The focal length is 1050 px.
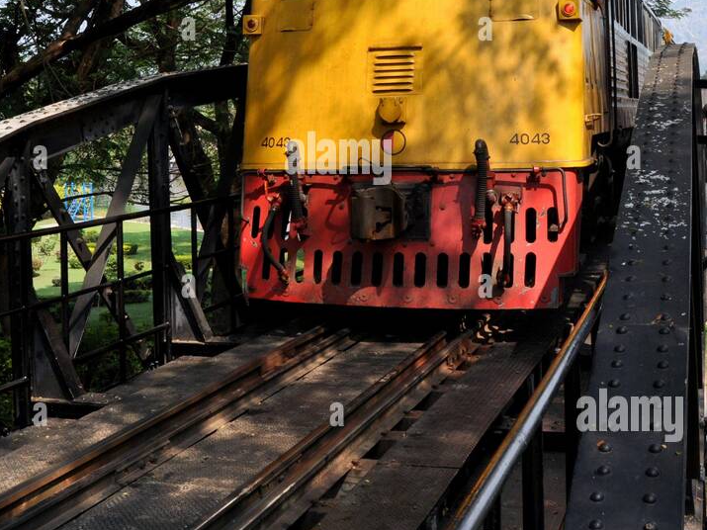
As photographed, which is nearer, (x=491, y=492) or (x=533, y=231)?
(x=491, y=492)

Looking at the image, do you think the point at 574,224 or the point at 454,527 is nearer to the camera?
the point at 454,527

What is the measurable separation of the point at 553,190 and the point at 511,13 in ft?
4.83

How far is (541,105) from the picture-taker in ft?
27.0

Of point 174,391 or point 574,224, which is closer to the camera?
point 174,391

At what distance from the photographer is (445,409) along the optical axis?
658 centimetres

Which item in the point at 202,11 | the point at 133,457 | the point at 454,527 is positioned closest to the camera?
the point at 454,527

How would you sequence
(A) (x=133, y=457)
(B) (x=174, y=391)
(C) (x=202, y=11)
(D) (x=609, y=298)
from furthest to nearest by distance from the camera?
(C) (x=202, y=11), (B) (x=174, y=391), (A) (x=133, y=457), (D) (x=609, y=298)

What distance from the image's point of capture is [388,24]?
854cm

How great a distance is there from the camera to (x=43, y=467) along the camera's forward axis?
5.37 m

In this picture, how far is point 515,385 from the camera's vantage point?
7.07 meters

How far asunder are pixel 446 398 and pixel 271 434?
133cm

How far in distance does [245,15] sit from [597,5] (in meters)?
3.10

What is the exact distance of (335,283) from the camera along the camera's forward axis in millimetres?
8576

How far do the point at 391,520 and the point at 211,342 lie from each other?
3.68 meters

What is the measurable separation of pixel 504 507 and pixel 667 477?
12.3ft

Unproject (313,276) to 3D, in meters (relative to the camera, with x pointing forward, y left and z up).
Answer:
(8.62, 0.32, -0.09)

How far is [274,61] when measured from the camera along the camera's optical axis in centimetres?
894

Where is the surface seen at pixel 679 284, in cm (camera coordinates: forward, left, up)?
(240, -74, -4)

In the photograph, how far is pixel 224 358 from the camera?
305 inches

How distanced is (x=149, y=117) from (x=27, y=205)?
67.1 inches

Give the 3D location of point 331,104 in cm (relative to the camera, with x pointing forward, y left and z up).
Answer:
(864, 18, 133)

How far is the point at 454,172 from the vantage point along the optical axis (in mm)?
8351
